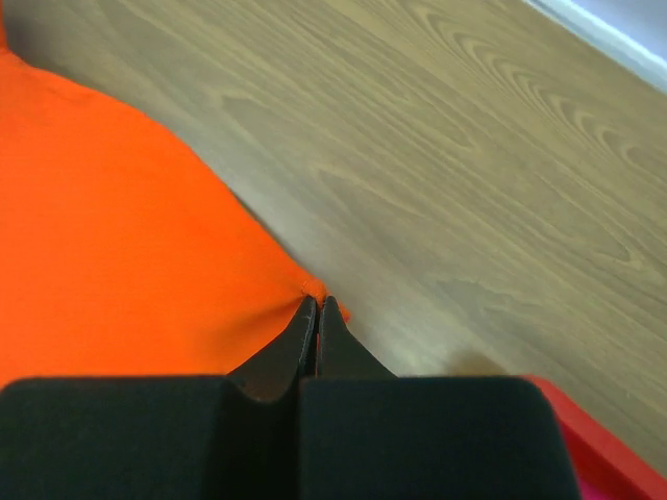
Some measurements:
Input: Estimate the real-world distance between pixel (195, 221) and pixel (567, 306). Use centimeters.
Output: ~29.3cm
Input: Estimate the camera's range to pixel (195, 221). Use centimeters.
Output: ~31.6cm
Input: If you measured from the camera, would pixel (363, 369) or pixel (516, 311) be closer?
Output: Pixel (363, 369)
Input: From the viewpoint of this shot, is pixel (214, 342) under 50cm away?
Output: Yes
